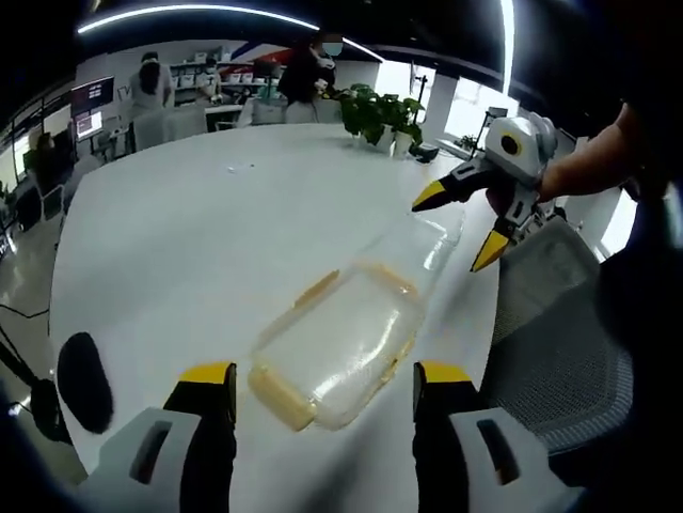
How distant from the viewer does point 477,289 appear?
295 mm

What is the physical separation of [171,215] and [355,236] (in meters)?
0.309

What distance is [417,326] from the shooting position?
227 millimetres

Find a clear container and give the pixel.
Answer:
[347, 341]

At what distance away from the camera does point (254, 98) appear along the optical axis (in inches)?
78.74

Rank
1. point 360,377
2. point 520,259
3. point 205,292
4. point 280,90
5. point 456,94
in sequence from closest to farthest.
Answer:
point 360,377 → point 205,292 → point 520,259 → point 280,90 → point 456,94

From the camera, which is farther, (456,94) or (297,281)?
(456,94)

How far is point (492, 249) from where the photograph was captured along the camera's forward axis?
0.185m

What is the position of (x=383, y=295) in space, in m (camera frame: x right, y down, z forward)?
(0.056, 0.042, 0.255)

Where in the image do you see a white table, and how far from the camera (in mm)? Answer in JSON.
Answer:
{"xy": [192, 226], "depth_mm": 288}

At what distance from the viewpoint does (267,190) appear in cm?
40.5

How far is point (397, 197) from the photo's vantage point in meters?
0.496

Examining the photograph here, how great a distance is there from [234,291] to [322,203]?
0.783ft

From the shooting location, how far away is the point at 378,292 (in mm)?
256

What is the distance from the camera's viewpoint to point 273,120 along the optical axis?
2.215 meters

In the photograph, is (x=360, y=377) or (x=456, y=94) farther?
(x=456, y=94)

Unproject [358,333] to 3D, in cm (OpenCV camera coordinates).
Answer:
(2.2, 7.2, 21.0)

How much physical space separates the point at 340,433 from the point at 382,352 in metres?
0.087

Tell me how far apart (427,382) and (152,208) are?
46.0 centimetres
